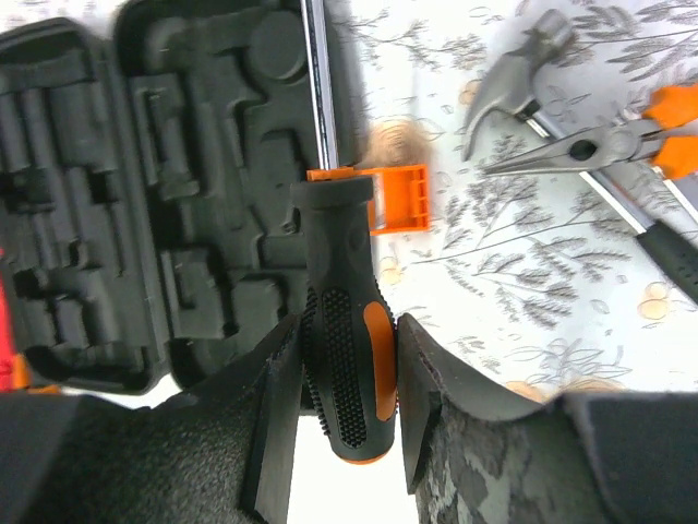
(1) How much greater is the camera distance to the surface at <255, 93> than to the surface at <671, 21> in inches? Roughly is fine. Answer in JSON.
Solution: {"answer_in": 2}
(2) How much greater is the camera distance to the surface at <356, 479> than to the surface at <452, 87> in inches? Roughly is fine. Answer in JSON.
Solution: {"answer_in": 3}
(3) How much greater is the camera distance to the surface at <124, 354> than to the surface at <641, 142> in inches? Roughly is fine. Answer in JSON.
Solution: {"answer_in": 6}
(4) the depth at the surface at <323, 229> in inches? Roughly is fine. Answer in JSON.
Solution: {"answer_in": 5}
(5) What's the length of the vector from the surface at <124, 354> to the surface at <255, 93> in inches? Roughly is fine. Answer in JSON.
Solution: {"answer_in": 9}
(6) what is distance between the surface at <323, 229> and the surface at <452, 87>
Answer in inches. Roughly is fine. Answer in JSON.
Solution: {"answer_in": 6}
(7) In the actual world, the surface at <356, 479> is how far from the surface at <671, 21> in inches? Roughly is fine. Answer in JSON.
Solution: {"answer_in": 12}
